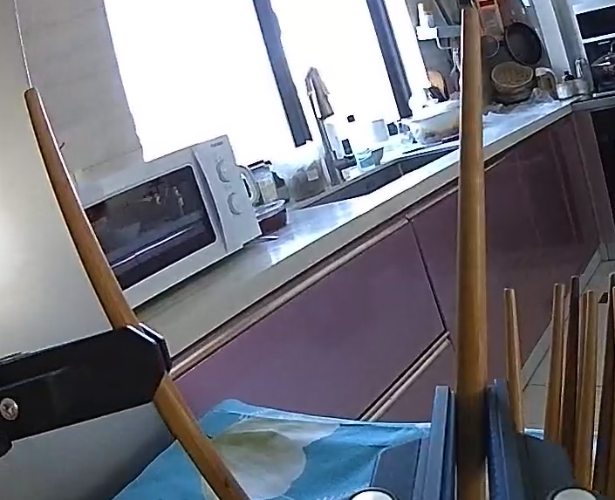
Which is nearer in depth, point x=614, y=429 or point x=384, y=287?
point x=614, y=429
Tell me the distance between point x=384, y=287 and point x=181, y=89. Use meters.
0.96 m
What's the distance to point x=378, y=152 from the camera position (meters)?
1.96 m
